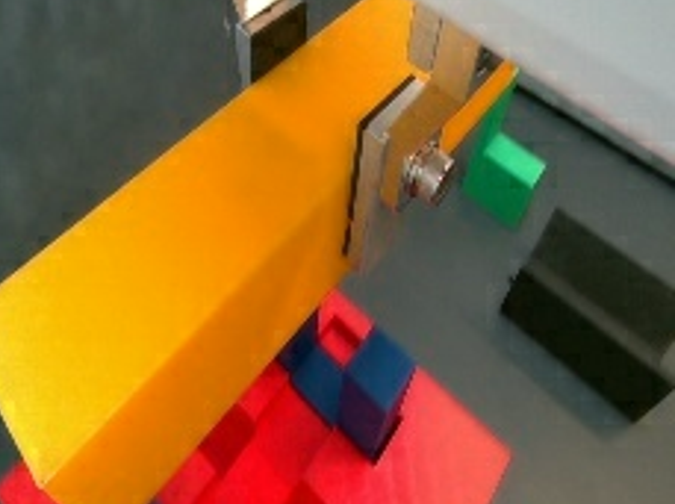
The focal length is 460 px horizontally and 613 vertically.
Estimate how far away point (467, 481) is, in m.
0.29
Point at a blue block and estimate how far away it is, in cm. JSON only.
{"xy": [378, 378], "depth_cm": 25.6}
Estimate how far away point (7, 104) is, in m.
0.36
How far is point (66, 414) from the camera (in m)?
0.10
